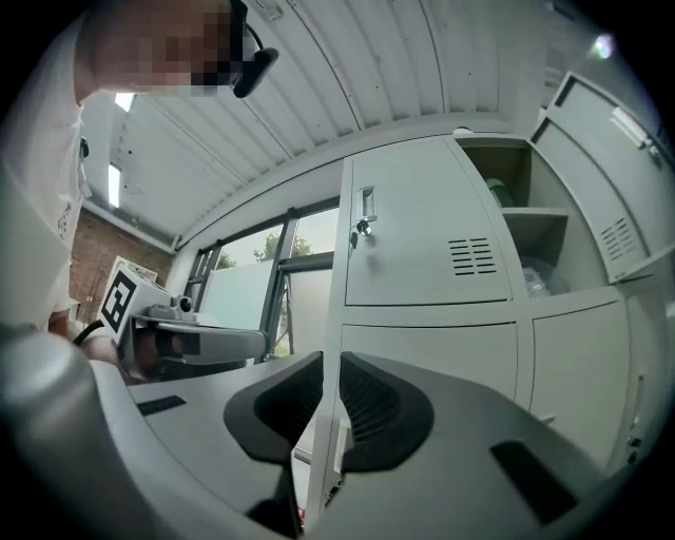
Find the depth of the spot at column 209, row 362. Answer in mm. 107 millimeters from the camera.
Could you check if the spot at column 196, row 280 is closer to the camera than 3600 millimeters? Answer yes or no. yes
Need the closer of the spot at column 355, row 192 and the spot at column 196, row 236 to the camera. Looks like the spot at column 355, row 192.
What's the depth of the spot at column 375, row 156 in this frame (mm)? Estimated at 375 millimeters.
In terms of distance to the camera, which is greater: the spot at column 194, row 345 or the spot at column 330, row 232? I'd go with the spot at column 330, row 232.
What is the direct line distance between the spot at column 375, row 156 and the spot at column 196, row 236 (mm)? Around 3313 millimeters, point to point.
